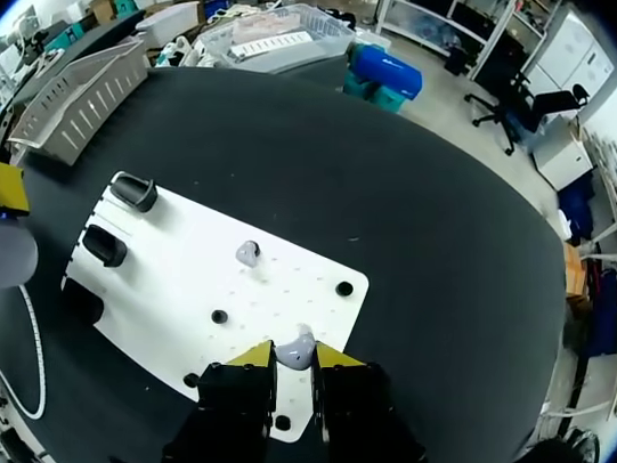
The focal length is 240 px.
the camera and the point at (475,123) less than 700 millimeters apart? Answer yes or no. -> No.
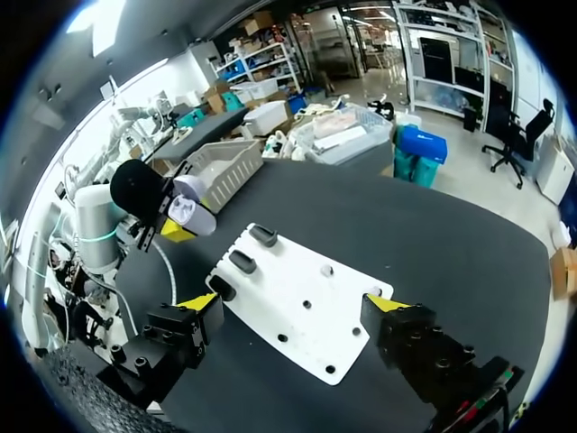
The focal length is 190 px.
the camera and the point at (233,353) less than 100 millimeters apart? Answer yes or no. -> No.
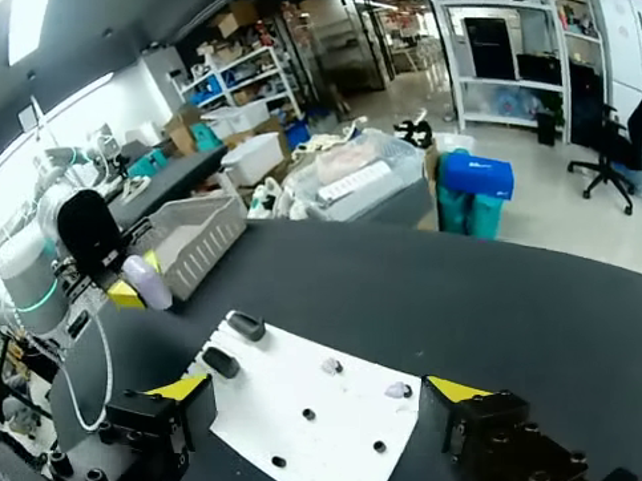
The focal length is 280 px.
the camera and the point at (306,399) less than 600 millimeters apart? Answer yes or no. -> Yes.
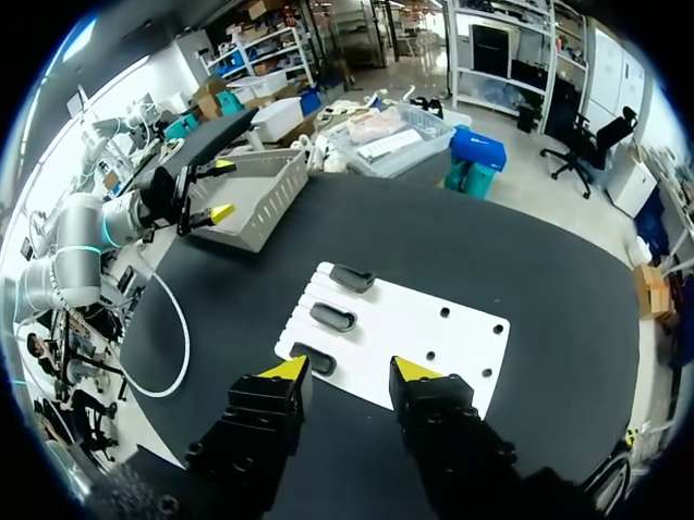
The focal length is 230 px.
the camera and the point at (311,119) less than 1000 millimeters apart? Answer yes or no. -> No.
